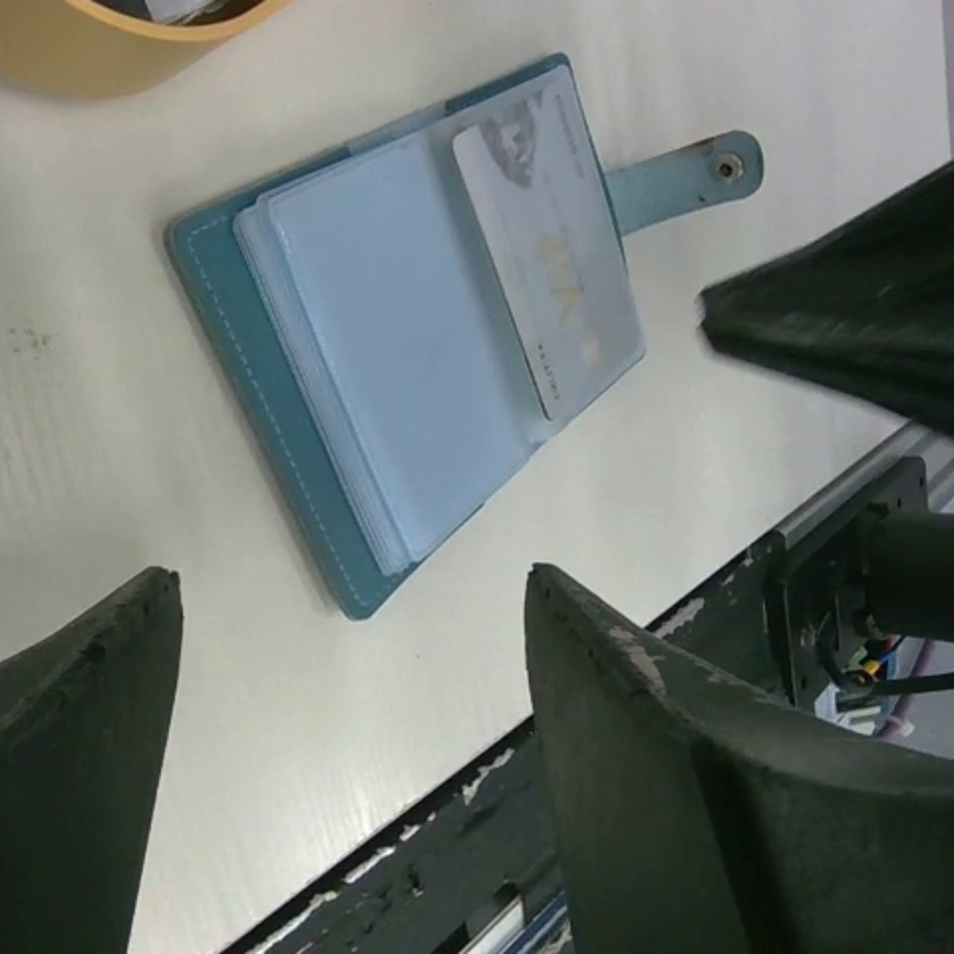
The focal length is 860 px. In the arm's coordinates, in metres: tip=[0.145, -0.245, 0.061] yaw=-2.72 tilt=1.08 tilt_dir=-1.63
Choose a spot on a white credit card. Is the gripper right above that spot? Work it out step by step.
White credit card: at (531, 177)
Going straight down, the gripper lands at: (194, 567)
Error right in the picture ≈ 0.098 m
Error up in the picture ≈ 0.105 m
Picture right, in the arm's axes = (cos(yaw), sin(yaw)) = (cos(-2.72), sin(-2.72)) = (-0.912, -0.409)
Picture up, in the arm's axes = (-sin(yaw), cos(yaw)) = (0.409, -0.912)
Move = error right × picture right + error up × picture up = 0.098 × (-0.912, -0.409) + 0.105 × (0.409, -0.912) = (-0.046, -0.136) m
Target = tip + move = (0.145, -0.245) + (-0.046, -0.136) = (0.099, -0.381) m
Distance to move = √((-0.046)² + (-0.136)²) = 0.144 m
Lined up (within 0.02 m)? 0.144 ≥ 0.02, so no
